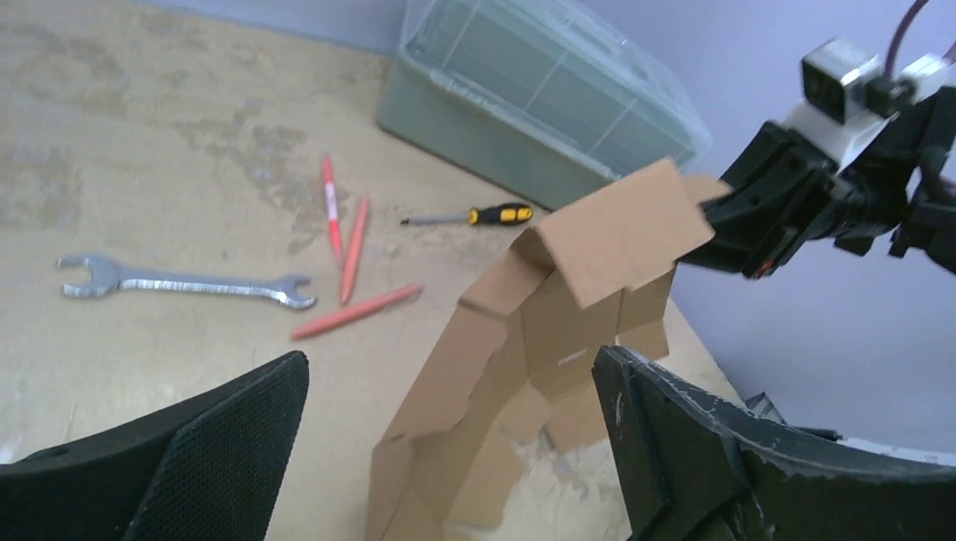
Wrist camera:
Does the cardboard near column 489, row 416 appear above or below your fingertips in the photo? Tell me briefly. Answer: The cardboard near column 489, row 416 appears below the fingertips in the photo.
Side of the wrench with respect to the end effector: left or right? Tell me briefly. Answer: Pretty sure it's left.
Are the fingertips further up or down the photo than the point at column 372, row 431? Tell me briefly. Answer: In the photo, the fingertips appear further up.
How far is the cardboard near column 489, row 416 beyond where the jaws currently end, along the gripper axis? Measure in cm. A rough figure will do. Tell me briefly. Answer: Around 11cm to go.
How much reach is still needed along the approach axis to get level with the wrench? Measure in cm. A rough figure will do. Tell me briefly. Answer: I'd say 15cm.
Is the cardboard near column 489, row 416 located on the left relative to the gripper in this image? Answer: No
